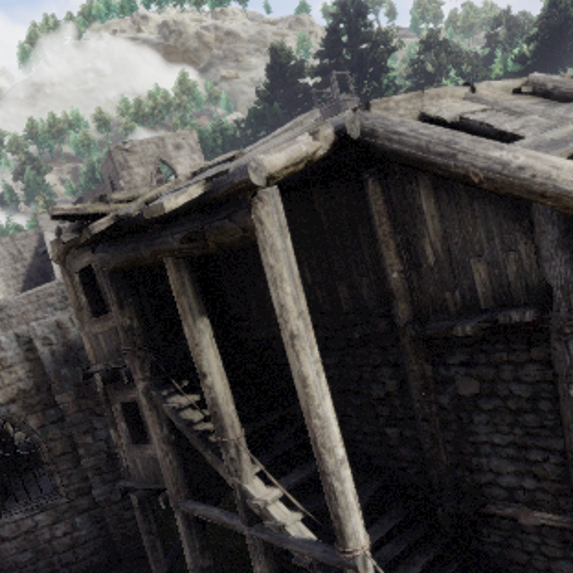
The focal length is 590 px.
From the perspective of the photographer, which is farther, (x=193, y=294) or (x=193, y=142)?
(x=193, y=142)

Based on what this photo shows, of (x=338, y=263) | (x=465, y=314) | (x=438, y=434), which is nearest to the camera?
(x=465, y=314)

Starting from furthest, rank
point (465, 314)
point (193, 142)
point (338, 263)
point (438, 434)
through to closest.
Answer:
point (193, 142) → point (338, 263) → point (438, 434) → point (465, 314)

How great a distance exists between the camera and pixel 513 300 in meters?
7.91

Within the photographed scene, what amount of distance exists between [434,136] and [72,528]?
1480cm

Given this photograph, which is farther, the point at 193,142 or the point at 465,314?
the point at 193,142

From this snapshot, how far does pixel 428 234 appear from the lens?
857 centimetres

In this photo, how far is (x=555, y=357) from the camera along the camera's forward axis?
24.6ft

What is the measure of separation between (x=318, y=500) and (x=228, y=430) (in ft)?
6.51

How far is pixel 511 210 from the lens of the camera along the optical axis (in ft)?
25.3

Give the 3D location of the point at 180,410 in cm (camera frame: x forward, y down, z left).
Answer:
(1065, 232, 197)

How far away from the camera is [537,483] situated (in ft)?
26.4

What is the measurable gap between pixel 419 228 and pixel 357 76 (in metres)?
60.5

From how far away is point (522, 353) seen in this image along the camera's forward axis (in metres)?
7.94

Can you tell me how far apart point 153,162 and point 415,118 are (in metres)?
34.1

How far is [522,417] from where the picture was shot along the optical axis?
26.5 feet

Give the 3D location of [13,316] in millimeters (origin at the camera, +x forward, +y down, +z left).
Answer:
(34336, 1902, 15957)

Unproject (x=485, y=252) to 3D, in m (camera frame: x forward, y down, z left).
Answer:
(8.08, -0.39, -2.63)

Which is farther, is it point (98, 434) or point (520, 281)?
point (98, 434)

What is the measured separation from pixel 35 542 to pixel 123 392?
25.5ft

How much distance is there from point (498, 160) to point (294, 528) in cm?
603

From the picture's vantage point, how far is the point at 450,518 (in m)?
9.18

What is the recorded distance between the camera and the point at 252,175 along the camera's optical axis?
24.2 feet
